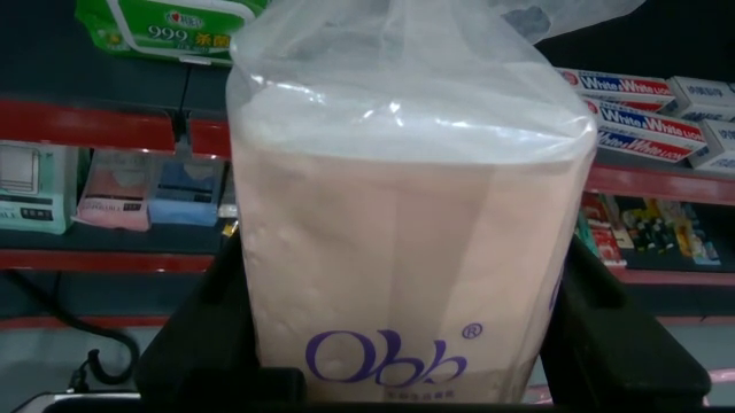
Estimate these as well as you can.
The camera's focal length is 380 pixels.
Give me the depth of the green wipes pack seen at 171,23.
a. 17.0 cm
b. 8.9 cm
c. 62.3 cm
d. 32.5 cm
d

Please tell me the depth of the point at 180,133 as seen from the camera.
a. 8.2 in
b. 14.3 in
b

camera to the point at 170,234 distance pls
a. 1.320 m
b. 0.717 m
b

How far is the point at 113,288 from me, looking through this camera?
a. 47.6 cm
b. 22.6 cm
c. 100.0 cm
c

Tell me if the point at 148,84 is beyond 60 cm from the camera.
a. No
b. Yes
a

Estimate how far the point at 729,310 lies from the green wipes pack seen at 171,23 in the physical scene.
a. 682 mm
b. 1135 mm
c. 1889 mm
c

